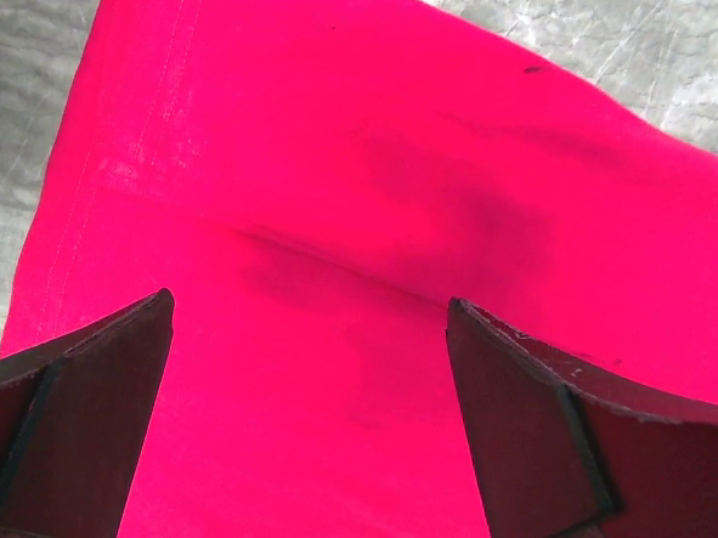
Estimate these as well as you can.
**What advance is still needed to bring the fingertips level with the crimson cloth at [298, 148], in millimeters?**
Measured along the approach axis, the fingertips are short of the crimson cloth at [298, 148] by 68 mm.

